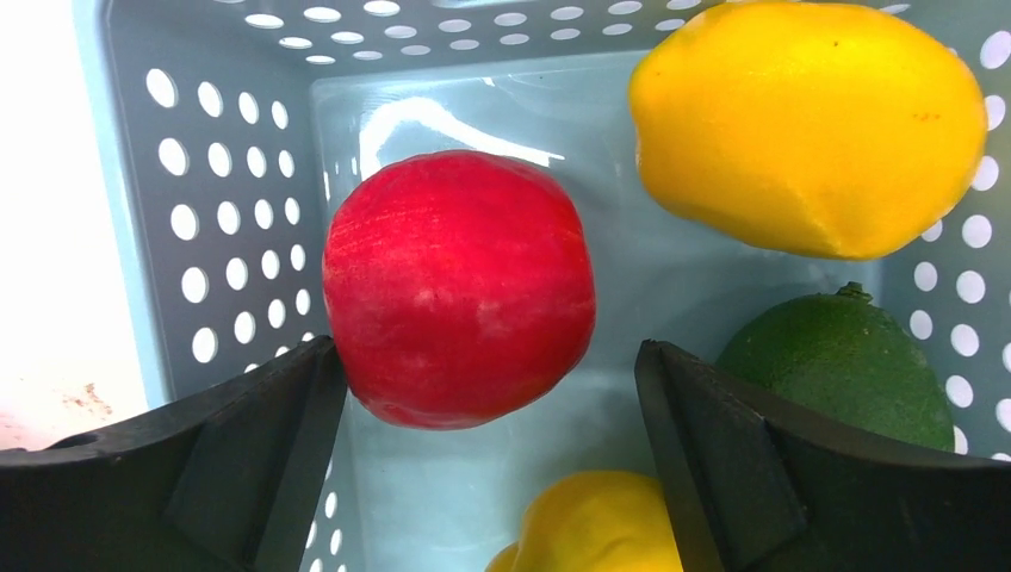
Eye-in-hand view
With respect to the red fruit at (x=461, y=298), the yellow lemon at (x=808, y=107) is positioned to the right in the frame.
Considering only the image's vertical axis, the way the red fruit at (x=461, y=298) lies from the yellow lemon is down.
